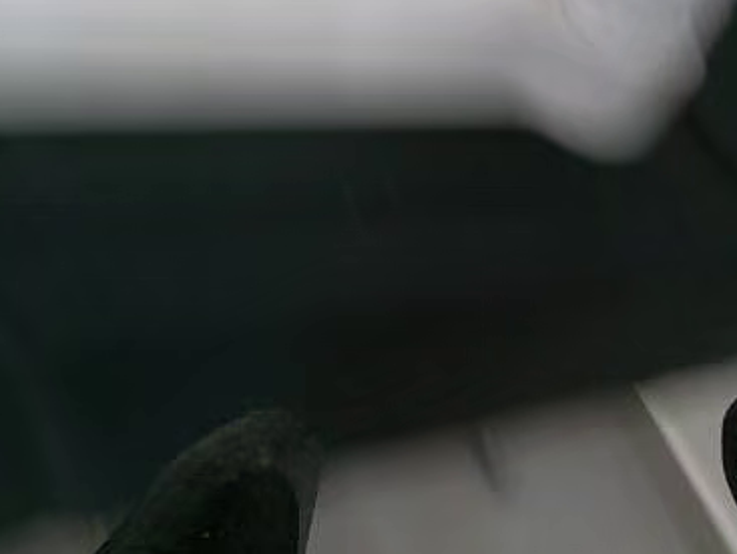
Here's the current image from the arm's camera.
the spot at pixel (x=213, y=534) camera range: 0.073 m
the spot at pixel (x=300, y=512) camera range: 0.095 m
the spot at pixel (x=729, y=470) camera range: 0.096 m
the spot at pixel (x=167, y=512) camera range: 0.075 m
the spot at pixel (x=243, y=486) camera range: 0.080 m
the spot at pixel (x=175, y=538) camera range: 0.071 m
